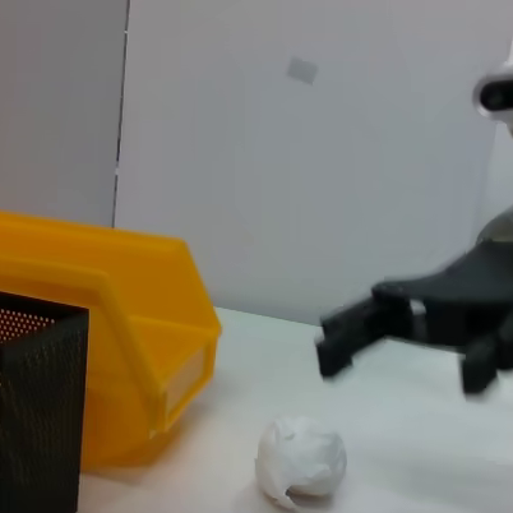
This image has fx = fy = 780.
- Tell me how wide the paper ball near (299, 461) is. (Unit: m) No need to be exact.
- 0.05 metres.
- Please tell me the depth of the paper ball near (299, 461) as seen from the camera. (Unit: m) No need to be exact.
- 0.43 metres.
